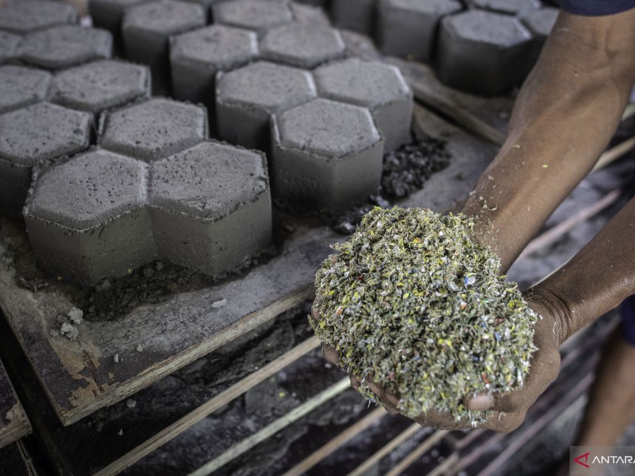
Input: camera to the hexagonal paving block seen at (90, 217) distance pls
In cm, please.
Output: In this image, the depth of the hexagonal paving block seen at (90, 217) is roughly 123 centimetres.
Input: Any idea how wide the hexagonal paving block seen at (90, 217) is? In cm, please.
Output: The span of the hexagonal paving block seen at (90, 217) from edge to edge is 20 centimetres.
